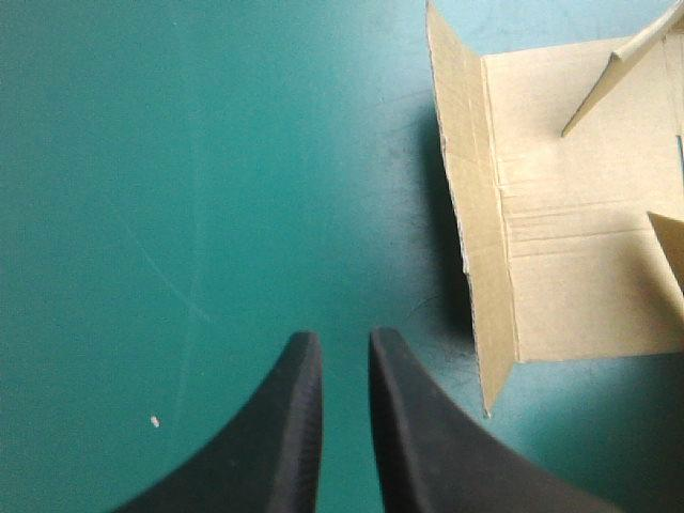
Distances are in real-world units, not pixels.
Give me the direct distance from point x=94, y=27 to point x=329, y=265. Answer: 21.2 cm
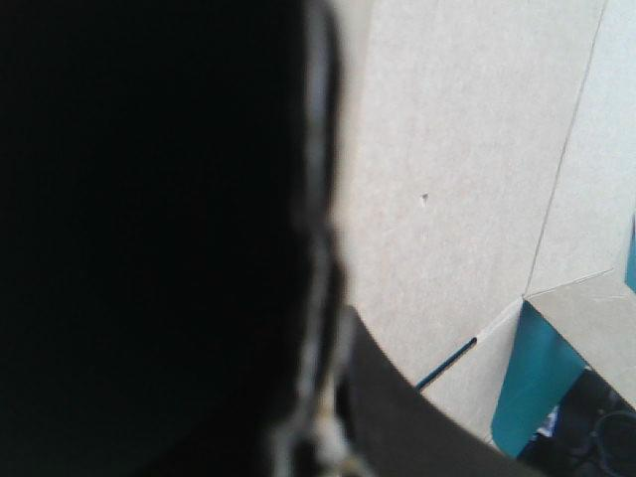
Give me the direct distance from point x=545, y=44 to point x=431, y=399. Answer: 16.4 cm
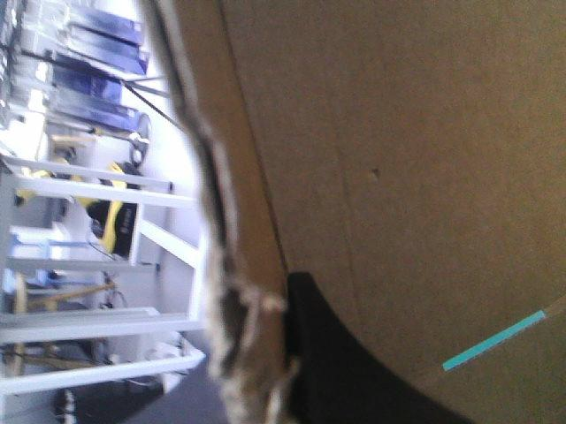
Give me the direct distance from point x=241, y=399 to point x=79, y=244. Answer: 350.1 cm
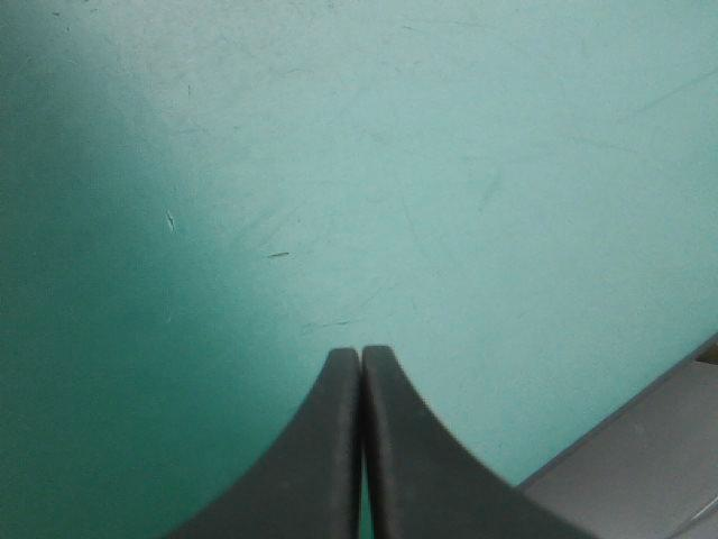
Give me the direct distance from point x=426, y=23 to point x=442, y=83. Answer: 3.6 cm
